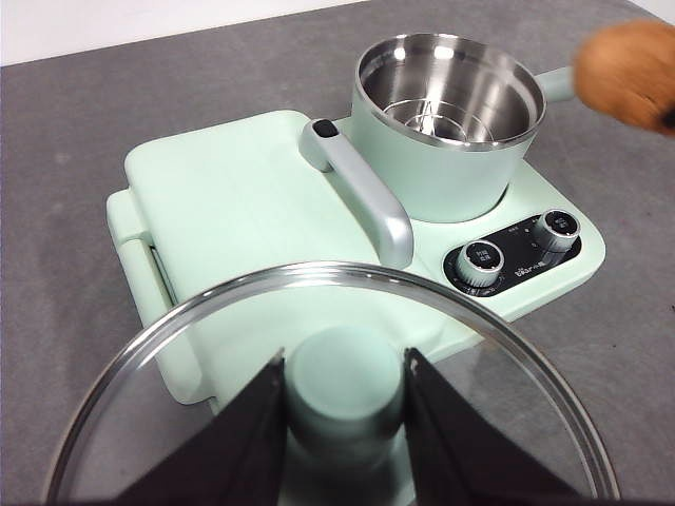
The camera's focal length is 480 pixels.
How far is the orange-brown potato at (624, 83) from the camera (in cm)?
32.5
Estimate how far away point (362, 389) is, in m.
0.108
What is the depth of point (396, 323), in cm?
19.5
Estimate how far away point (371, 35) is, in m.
0.709
